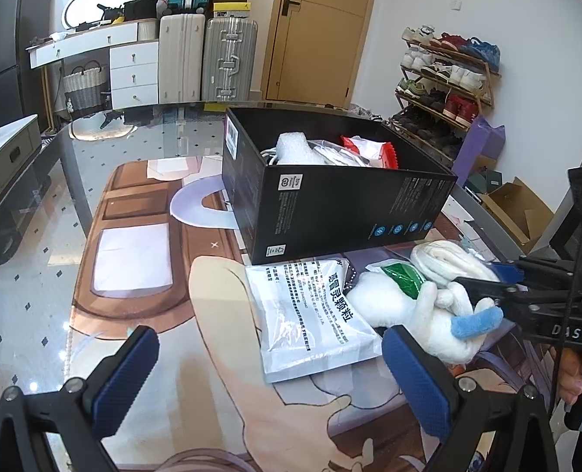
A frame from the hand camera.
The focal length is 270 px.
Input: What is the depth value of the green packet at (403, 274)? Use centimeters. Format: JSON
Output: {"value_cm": 17.4}
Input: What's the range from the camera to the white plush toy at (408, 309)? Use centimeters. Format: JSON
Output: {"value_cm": 13.9}
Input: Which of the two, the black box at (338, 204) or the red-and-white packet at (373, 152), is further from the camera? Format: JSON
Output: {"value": "red-and-white packet"}
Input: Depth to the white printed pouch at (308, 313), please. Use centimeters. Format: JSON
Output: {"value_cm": 15.0}
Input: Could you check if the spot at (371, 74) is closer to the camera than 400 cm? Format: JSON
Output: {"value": true}
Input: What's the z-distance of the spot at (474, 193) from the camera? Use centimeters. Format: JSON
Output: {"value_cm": 114.3}
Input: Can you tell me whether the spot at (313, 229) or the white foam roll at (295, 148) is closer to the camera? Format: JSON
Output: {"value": "spot at (313, 229)"}
